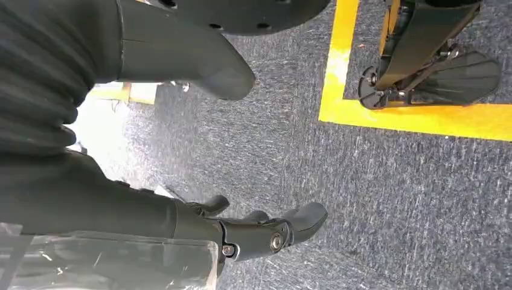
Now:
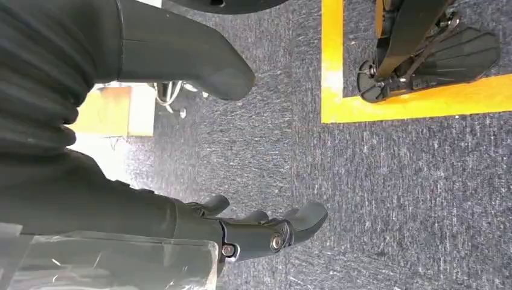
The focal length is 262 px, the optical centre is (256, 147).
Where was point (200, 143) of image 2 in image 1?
[199, 120]
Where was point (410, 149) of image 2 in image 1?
[397, 160]
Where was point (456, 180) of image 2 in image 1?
[434, 197]
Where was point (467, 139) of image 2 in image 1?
[451, 160]
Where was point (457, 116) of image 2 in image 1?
[447, 136]
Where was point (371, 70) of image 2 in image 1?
[372, 79]
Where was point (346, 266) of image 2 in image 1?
[320, 258]
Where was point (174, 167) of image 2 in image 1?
[171, 139]
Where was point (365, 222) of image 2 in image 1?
[344, 221]
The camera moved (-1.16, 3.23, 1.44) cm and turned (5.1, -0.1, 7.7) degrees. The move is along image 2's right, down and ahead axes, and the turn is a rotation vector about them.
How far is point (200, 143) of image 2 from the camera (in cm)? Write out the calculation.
Match in image 1: (199, 120)
Lens distortion: small
Corrected for the turn = (199, 120) rotated by (-5.1, 0.1, -7.7) degrees = (198, 151)
Disparity in y = 151 - 143 = 8 px, too small to triangulate
Estimated depth ≈ 111.1 cm
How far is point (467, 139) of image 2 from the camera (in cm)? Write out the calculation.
Match in image 1: (451, 160)
Lens distortion: small
Corrected for the turn = (451, 160) rotated by (-5.1, 0.1, -7.7) degrees = (454, 157)
Disparity in y = 157 - 139 = 18 px
Pixels from centre = 157 - 147 = 10 px
Depth = (focal length * move down - pixels from centre * move ahead) / disparity = (262 * 3.23 - 10 * 1.44) / 18 = (846.26 - 14.4) / 18 = 831.86 / 18 = 46.2 cm
